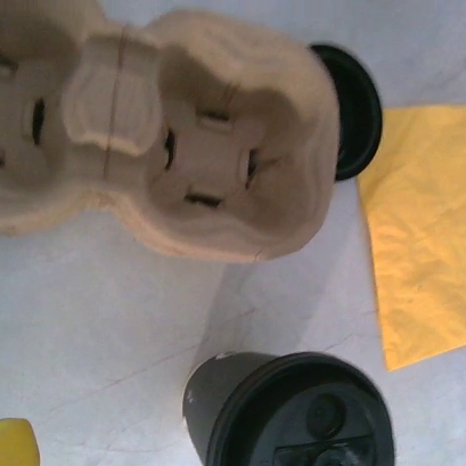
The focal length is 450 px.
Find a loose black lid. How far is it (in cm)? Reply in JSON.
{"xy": [357, 104], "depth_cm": 31.8}
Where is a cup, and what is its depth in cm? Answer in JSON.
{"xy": [293, 451], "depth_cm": 17.5}
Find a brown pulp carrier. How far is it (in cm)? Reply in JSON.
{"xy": [129, 114], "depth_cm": 18.1}
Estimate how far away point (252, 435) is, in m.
0.172
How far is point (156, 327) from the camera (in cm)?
27.5
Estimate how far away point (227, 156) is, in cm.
24.2
